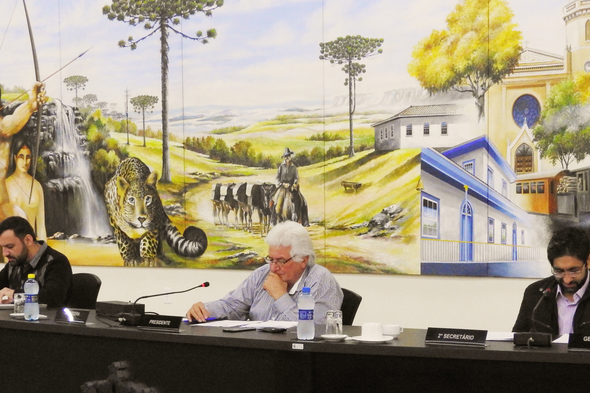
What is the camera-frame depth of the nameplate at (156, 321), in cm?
579.1
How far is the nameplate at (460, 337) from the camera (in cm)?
512.2
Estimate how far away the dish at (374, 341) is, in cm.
520.6
